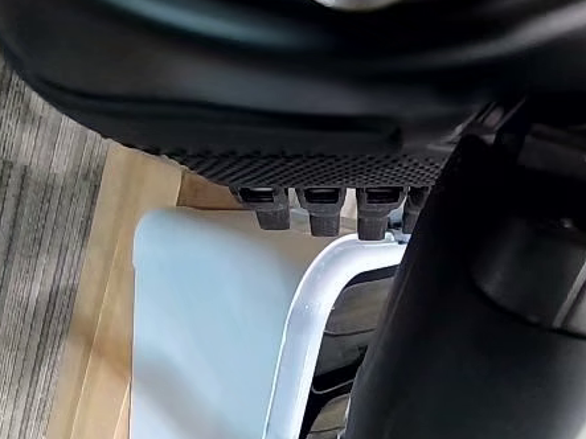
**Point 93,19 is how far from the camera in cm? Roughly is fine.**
5 cm

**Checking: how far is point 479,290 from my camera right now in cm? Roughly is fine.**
5 cm

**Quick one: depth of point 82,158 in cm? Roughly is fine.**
61 cm

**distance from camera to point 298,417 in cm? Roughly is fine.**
34 cm

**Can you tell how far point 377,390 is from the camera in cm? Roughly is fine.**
7 cm

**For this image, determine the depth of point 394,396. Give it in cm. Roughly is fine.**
7 cm

